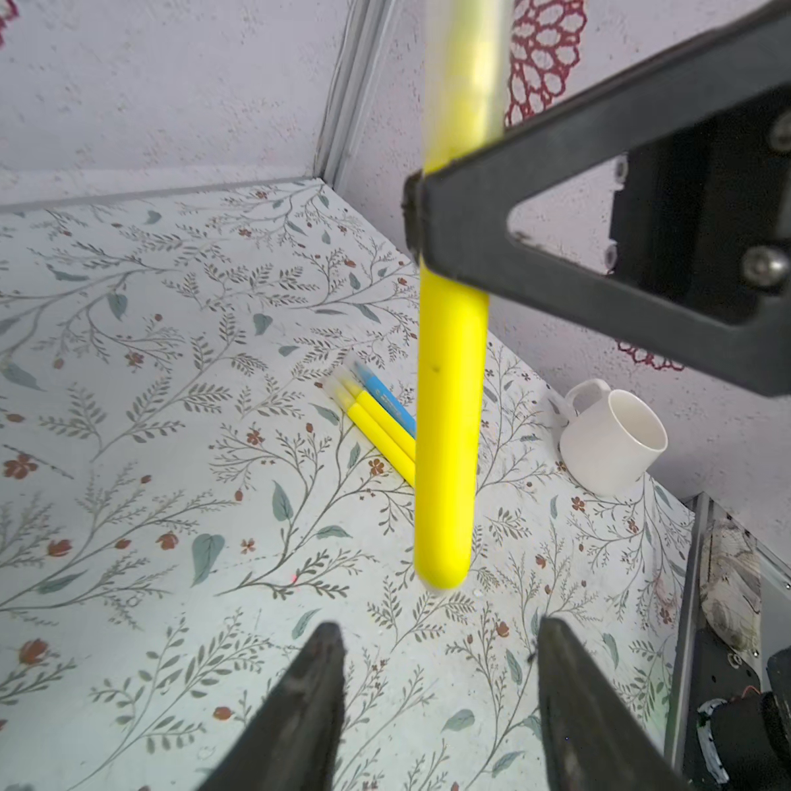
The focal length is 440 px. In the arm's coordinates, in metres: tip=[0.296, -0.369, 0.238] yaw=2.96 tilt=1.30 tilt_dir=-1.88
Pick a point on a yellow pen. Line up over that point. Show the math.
Yellow pen: at (450, 410)
Where the gripper would land: (274, 788)
Gap right in the picture ≈ -0.020 m (measured parallel to the ground, though from here the point appears right of the landing spot)
Gap up in the picture ≈ 0.019 m
Picture right, in the arm's axes = (cos(yaw), sin(yaw)) = (cos(2.96), sin(2.96)) = (-0.984, 0.181)
Picture up, in the arm's axes = (-sin(yaw), cos(yaw)) = (-0.181, -0.984)
Move = gap right × picture right + gap up × picture up = -0.020 × (-0.984, 0.181) + 0.019 × (-0.181, -0.984) = (0.016, -0.022) m
Target = tip + move = (0.296, -0.369) + (0.016, -0.022) = (0.312, -0.391) m
Length of the move = √(0.016² + (-0.022)²) = 0.027 m
Lined up to begin with (within 0.02 m)? 0.027 ≥ 0.02, so no
